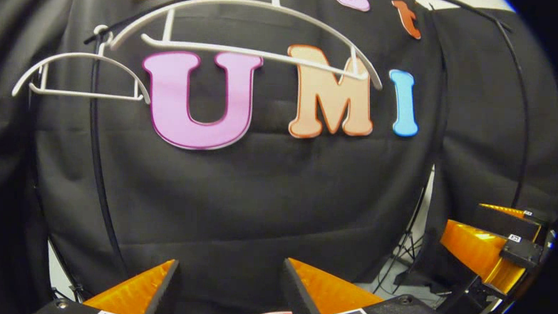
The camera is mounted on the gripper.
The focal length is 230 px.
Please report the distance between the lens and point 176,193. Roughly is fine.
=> 55 centimetres
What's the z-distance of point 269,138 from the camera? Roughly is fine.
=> 60 centimetres
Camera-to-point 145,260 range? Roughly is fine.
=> 54 centimetres
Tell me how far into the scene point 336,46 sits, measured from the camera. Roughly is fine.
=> 63 centimetres
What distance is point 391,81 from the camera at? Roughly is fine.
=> 72 centimetres
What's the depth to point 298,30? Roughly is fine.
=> 58 centimetres
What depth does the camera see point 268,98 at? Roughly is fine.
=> 58 centimetres
